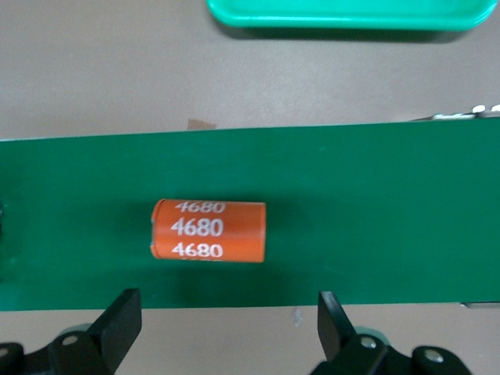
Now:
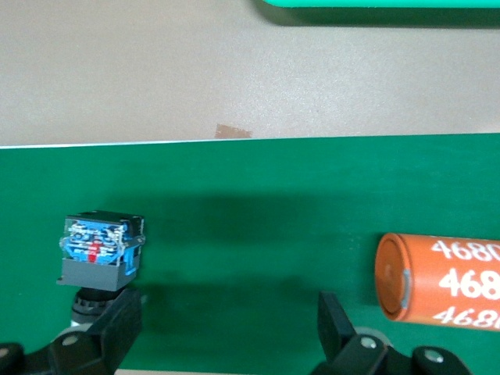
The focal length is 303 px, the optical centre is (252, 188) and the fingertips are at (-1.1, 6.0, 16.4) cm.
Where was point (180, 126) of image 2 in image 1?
[158, 120]
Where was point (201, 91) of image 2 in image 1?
[175, 92]
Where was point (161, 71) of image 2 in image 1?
[141, 76]
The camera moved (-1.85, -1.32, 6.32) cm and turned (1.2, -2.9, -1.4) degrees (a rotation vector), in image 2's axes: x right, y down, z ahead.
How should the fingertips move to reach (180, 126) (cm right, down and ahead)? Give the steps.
Same point in image 1: (158, 120)
Lens distortion: small
Without the rotation = (158, 120) rotated by (-1.2, 2.9, 1.4) degrees = (177, 125)
Shift in x = 177 − 180 = -3 px, too small to triangulate
Depth by eye ≈ 24.8 cm
Right of the camera = (x − centre x) × depth / focal length = (180 − 252) × 24.8 / 303 = -5.9 cm
Down from the camera = (y − centre y) × depth / focal length = (126 − 188) × 24.8 / 303 = -5.1 cm
Offset = (right, down, depth) − fingertips = (-5.9, -5.1, 24.8) − (-1.1, 6.0, 16.4) = (-4.8, -11.1, 8.4) cm
If I closed now, would that point be between the fingertips? no
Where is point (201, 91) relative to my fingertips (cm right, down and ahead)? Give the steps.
Same point in image 1: (175, 92)
Lens distortion: small
Without the rotation = (175, 92) rotated by (-1.2, 2.9, 1.4) degrees = (194, 98)
Shift in x = 194 − 201 = -7 px, too small to triangulate
Depth by eye ≈ 24.3 cm
Right of the camera ≈ -4.0 cm
Down from the camera ≈ -7.9 cm
Offset = (right, down, depth) − fingertips = (-4.0, -7.9, 24.3) − (-1.1, 6.0, 16.4) = (-2.9, -13.9, 7.9) cm
If I closed now, would that point be between the fingertips? no
